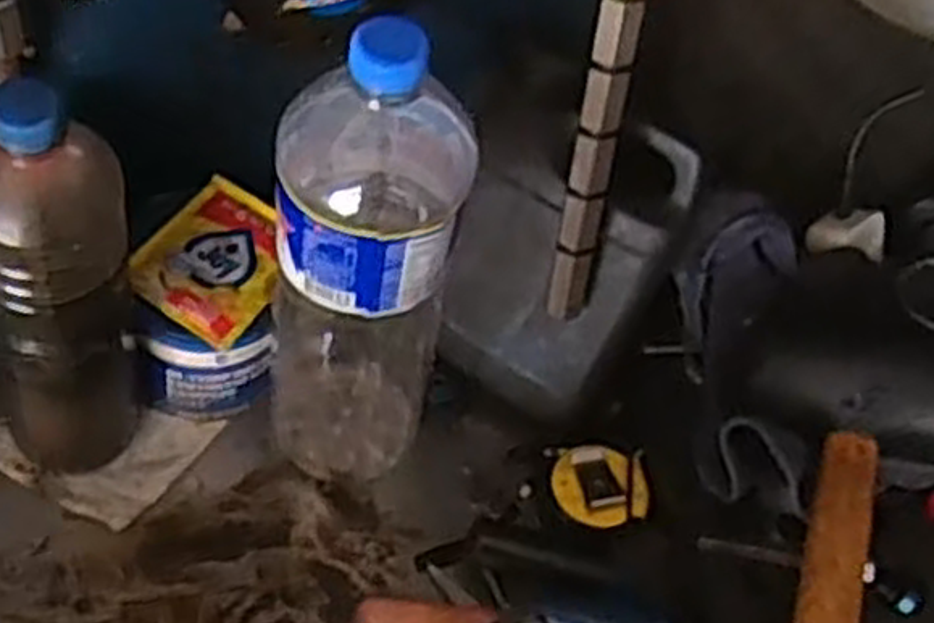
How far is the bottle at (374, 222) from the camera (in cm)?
57.9
